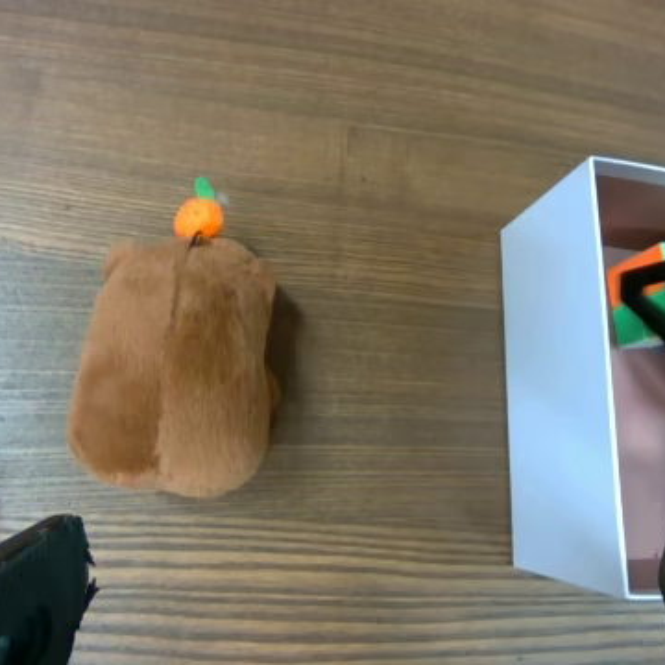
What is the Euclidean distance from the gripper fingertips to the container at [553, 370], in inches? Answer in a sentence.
The fingertips are 8.2 inches from the container at [553, 370].
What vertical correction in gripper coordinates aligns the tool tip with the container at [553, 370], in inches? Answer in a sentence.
In the end effector's frame, the vertical correction needed to align with the container at [553, 370] is 2.7 inches down.
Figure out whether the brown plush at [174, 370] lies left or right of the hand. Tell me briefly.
Left.
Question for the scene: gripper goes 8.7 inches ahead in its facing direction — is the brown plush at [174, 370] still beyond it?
No.
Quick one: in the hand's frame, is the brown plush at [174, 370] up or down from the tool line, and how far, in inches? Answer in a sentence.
The up/down move of the end effector in its own frame that lines it up with the brown plush at [174, 370] is 1.2 inches down.
